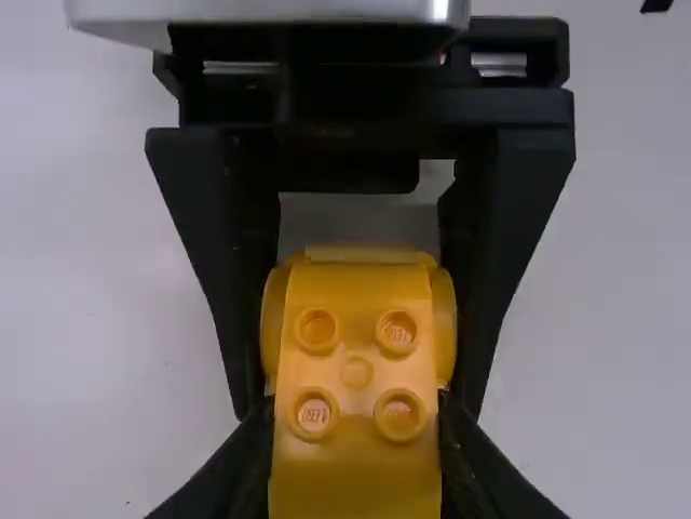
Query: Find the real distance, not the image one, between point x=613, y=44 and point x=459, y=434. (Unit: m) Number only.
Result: 0.229
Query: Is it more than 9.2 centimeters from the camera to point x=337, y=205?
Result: yes
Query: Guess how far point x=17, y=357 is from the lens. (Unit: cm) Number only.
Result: 14.2
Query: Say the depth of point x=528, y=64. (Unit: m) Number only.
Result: 0.101
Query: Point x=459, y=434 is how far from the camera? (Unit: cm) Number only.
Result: 7.2
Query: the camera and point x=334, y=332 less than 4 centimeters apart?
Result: no
